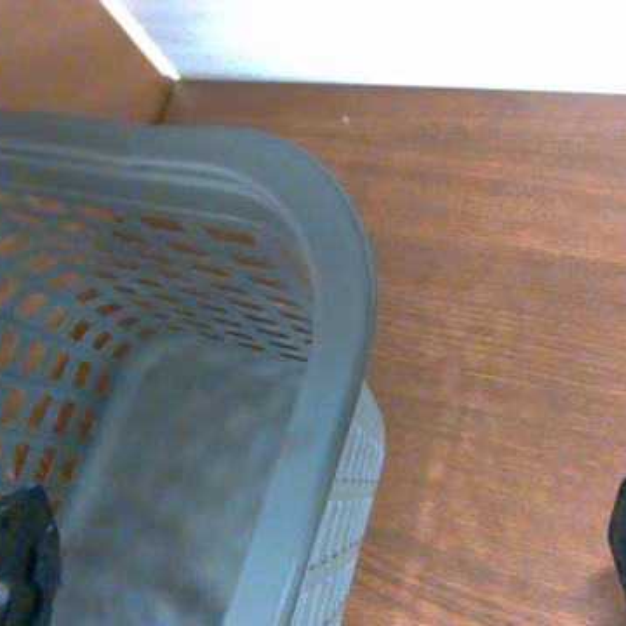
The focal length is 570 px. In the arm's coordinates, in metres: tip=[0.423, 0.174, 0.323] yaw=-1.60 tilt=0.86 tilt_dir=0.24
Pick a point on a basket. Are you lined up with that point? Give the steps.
Basket: at (66, 277)
Where the gripper would land if it went straight down: (473, 524)
Error right in the image ≈ -0.244 m
Error up in the image ≈ 0.151 m
Image right, in the arm's axes = (cos(yaw), sin(yaw)) = (cos(-1.60), sin(-1.60)) = (-0.029, -1.000)
Image up, in the arm's axes = (-sin(yaw), cos(yaw)) = (1.000, -0.029)
Move = error right * image right + error up * image up = -0.244 * (-0.029, -1.000) + 0.151 * (1.000, -0.029) = (0.158, 0.240) m
Target = tip + move = (0.423, 0.174) + (0.158, 0.240) = (0.581, 0.414) m
Distance to move = sqrt(0.158^2 + 0.240^2) = 0.287 m
Lined up (within 0.02 m)? 0.287 >= 0.02, so no
